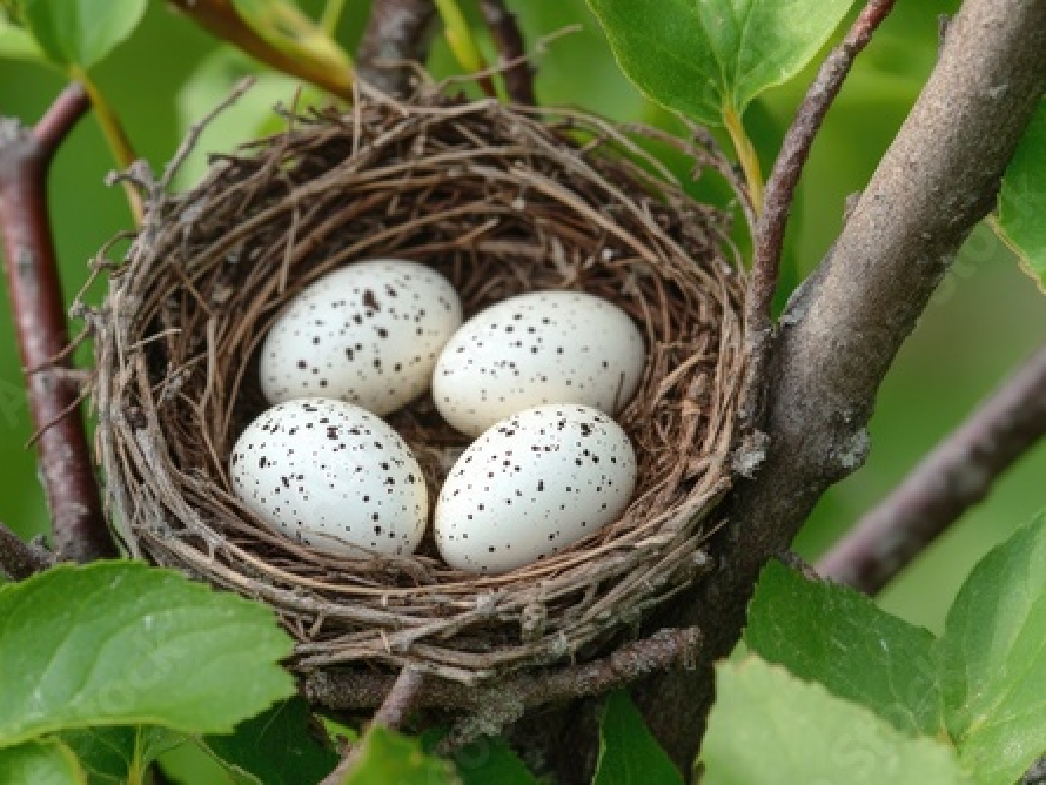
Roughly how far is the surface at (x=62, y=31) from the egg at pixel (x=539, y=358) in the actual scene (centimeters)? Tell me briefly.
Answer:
6 cm or so.
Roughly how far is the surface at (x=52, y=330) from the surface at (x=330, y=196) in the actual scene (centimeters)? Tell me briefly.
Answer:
3 cm or so.
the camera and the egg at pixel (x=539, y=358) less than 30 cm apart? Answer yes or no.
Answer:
yes
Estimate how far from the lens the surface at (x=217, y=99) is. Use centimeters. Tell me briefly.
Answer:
Depth: 28 cm.
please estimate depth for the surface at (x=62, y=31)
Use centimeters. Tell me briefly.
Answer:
Maybe 23 cm.
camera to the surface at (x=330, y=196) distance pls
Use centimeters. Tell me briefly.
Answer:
Approximately 26 cm.
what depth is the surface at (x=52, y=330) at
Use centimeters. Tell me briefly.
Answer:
It's 24 cm away.
